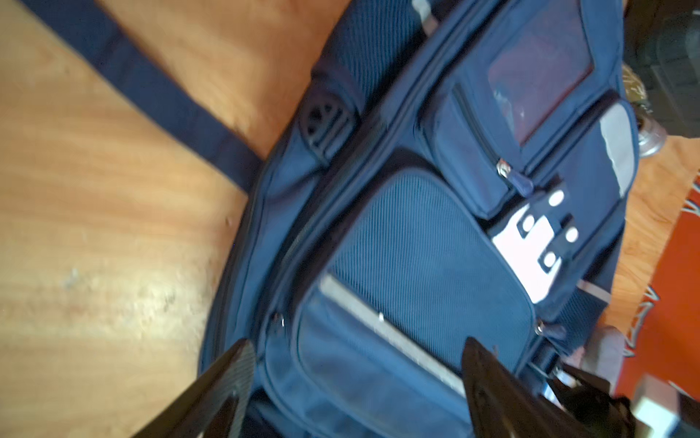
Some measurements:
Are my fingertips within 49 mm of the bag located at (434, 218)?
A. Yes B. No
B

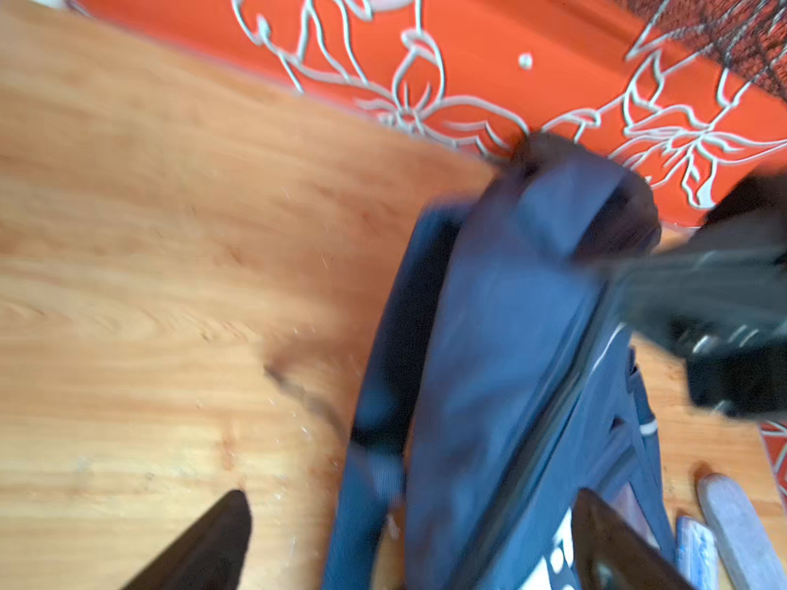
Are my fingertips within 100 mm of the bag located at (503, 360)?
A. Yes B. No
A

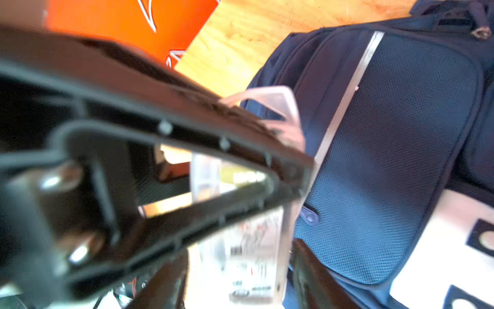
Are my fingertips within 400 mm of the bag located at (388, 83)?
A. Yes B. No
A

